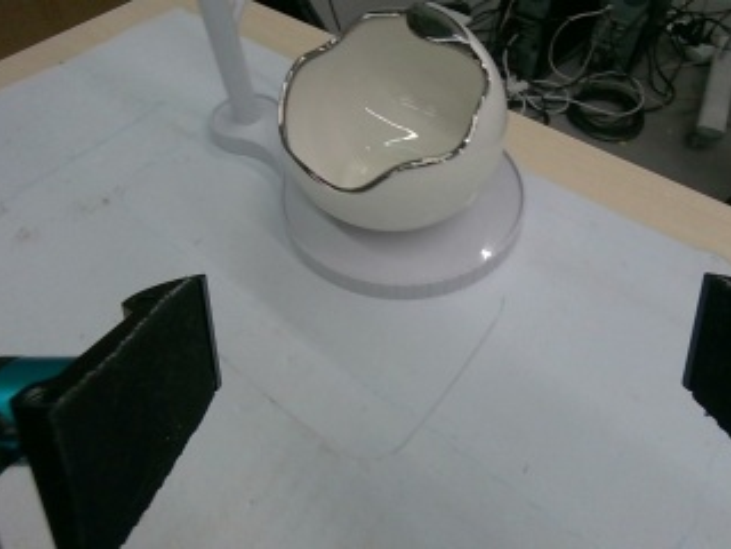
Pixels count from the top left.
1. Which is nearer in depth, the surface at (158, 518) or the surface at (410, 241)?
Of the surface at (158, 518) and the surface at (410, 241), the shallower in depth is the surface at (158, 518).
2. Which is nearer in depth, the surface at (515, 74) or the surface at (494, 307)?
Of the surface at (515, 74) and the surface at (494, 307), the shallower in depth is the surface at (494, 307).
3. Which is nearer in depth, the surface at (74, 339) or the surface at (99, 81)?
Of the surface at (74, 339) and the surface at (99, 81), the shallower in depth is the surface at (74, 339).
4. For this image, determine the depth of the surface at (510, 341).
Looking through the camera, the surface at (510, 341) is about 28.2 cm away.
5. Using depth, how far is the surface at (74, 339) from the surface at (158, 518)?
The distance from the surface at (74, 339) to the surface at (158, 518) is 12.2 cm.
